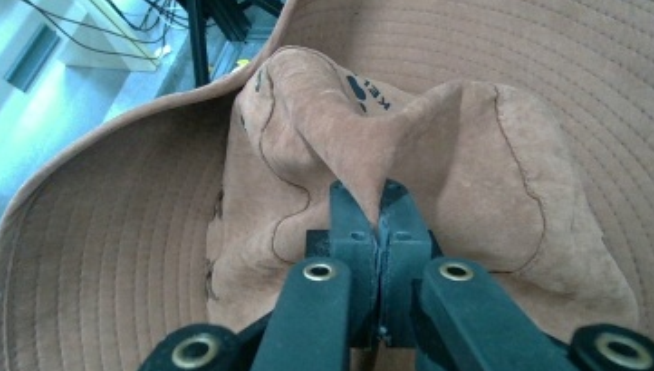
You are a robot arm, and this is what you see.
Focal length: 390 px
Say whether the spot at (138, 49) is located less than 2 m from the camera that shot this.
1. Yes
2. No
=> 1
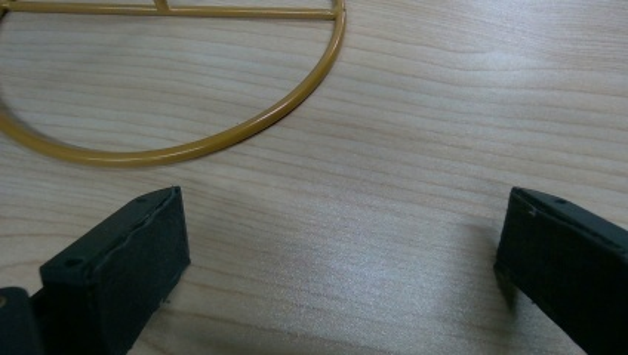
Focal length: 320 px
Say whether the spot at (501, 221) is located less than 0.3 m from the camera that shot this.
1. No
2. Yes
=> 2
